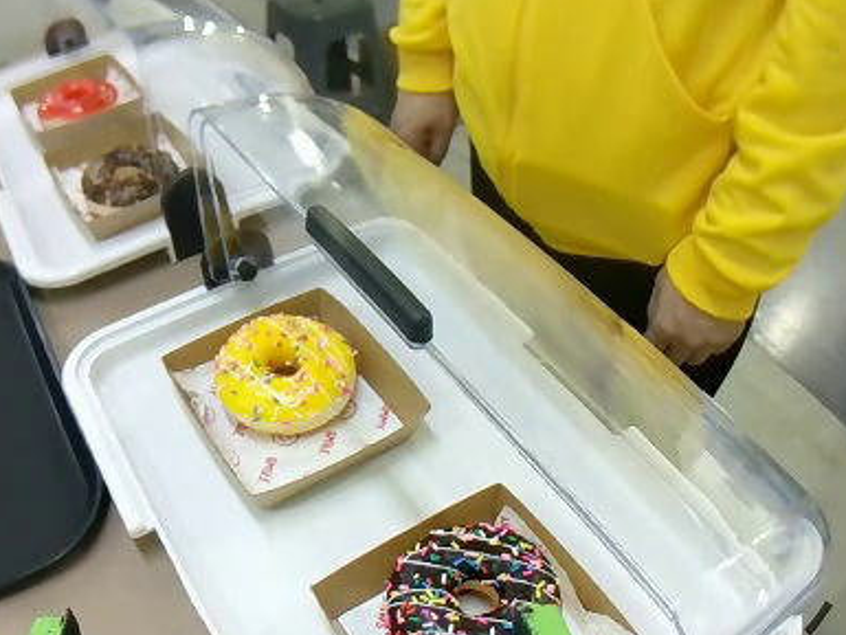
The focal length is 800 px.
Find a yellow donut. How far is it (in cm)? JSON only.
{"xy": [286, 370], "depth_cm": 53.1}
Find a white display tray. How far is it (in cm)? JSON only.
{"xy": [247, 559], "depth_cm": 46.2}
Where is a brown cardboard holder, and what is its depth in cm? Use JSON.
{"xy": [315, 304], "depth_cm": 57.9}
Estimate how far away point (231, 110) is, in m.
0.484
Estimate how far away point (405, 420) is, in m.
0.517
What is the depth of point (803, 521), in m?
0.291
